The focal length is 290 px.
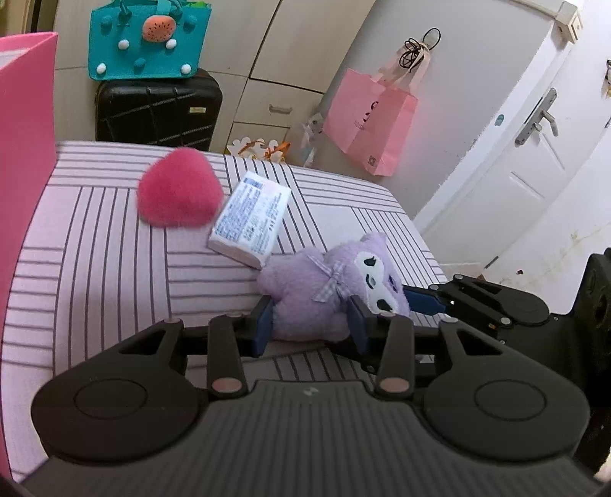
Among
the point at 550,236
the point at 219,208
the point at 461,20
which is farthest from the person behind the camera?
the point at 550,236

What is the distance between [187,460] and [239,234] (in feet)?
0.482

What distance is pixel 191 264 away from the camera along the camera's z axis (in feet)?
0.557

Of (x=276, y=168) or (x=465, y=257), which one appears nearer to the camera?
(x=276, y=168)

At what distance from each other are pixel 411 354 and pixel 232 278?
13.0 cm

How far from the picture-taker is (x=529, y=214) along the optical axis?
3.455 ft

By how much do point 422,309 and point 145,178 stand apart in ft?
0.702

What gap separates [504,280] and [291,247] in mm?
1595

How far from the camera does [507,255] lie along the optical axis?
131.2 cm

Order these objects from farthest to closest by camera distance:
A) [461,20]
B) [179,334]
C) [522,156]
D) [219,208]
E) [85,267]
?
1. [522,156]
2. [461,20]
3. [219,208]
4. [85,267]
5. [179,334]

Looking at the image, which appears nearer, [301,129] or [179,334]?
[179,334]

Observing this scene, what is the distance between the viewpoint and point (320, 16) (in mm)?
772

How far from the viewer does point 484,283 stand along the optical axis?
186 millimetres

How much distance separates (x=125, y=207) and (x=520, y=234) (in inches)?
63.87

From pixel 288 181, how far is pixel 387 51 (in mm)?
840

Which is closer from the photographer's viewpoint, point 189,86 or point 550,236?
point 189,86

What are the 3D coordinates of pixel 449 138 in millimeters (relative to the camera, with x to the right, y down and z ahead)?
(370, -256, 655)

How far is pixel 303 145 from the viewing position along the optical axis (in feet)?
3.593

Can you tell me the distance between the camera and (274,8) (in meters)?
0.690

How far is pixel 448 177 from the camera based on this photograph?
67.0cm

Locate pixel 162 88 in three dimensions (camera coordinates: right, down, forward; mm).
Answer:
(-361, -367, 569)

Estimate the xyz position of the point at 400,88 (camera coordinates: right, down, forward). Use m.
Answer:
(0.266, -0.429, 0.722)

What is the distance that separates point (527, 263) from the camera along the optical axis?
1201 mm
